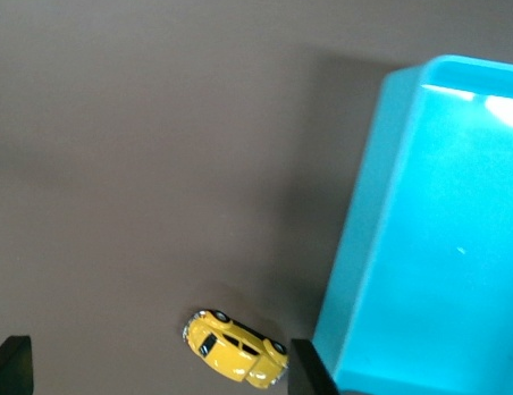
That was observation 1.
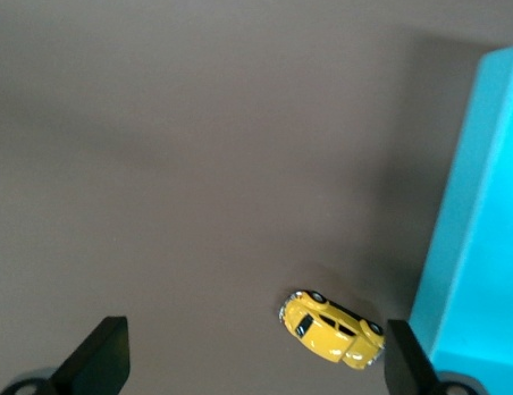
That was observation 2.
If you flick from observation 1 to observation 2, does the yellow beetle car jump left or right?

Right.

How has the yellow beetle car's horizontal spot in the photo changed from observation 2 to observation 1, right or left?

Left.

